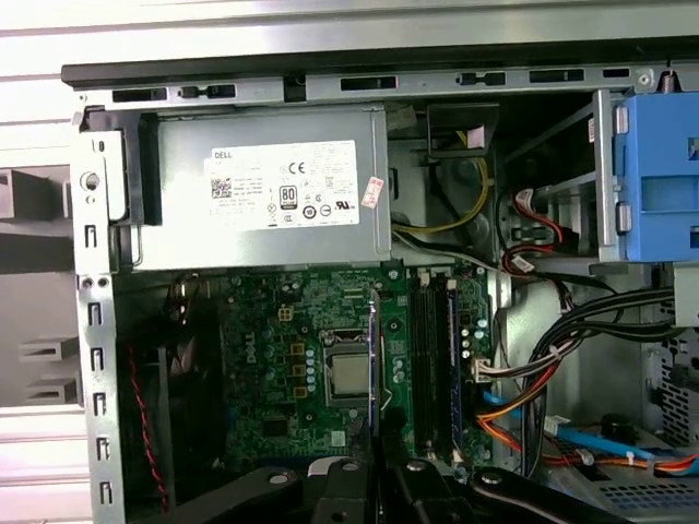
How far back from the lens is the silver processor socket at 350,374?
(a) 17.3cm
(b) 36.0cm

(b) 36.0cm

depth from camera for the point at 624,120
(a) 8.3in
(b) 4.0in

(a) 8.3in

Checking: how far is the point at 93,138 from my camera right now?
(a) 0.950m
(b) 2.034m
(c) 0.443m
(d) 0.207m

(d) 0.207m

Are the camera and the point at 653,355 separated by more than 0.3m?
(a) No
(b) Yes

(b) Yes

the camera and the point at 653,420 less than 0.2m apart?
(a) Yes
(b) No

(b) No

